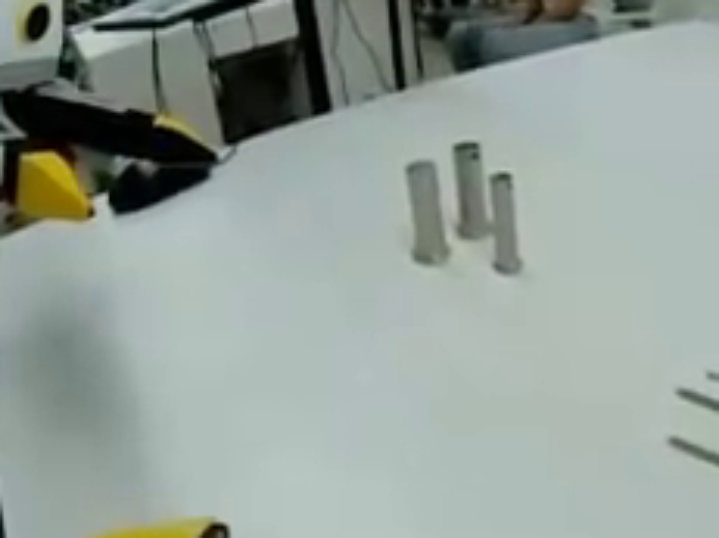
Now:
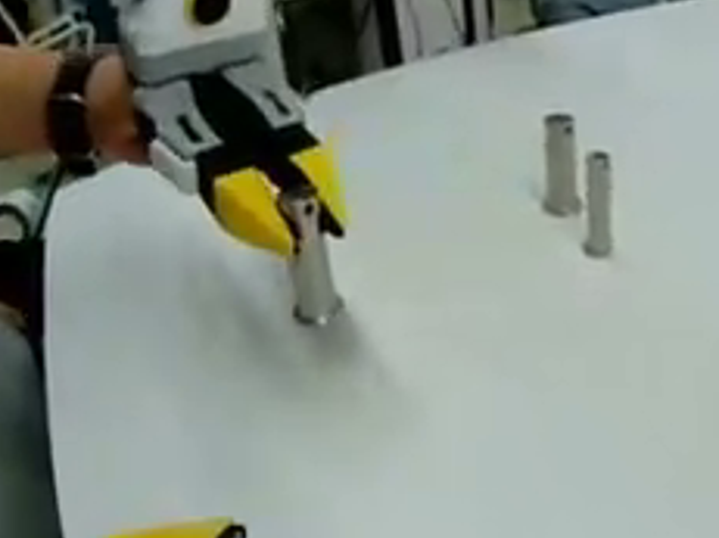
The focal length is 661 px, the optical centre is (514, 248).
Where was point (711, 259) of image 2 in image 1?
[616, 269]
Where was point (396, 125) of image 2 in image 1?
[315, 166]
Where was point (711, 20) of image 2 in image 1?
[626, 54]
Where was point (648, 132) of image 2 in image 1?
[560, 160]
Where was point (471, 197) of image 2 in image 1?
[388, 227]
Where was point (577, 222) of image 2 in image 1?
[486, 243]
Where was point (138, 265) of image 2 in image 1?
[77, 303]
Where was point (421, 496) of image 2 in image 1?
[338, 492]
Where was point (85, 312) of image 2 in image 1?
[27, 346]
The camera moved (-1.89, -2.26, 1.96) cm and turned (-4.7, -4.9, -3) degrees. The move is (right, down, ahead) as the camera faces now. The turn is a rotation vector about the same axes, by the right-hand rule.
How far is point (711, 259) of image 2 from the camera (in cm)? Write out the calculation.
In image 1: (616, 269)
Lens distortion: small
Without the rotation = (616, 269) rotated by (4.7, 4.9, 3) degrees = (675, 222)
Disparity in y = 222 - 259 = -37 px
Pixels from centre = 222 - 248 = -26 px
Depth = (focal length * move down - pixels from centre * move ahead) / disparity = (661 * (-2.26) - (-26) * 1.96) / (-37) = (-1493.86 - (-50.96)) / (-37) = -1442.9 / (-37) = 39.0 cm
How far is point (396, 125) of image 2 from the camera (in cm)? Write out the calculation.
In image 1: (315, 166)
Lens distortion: small
Without the rotation = (315, 166) rotated by (4.7, 4.9, 3) degrees = (379, 104)
Disparity in y = 104 - 125 = -21 px
Pixels from centre = 104 - 248 = -144 px
Depth = (focal length * move down - pixels from centre * move ahead) / disparity = (661 * (-2.26) - (-144) * 1.96) / (-21) = (-1493.86 - (-282.24)) / (-21) = -1211.62 / (-21) = 57.7 cm
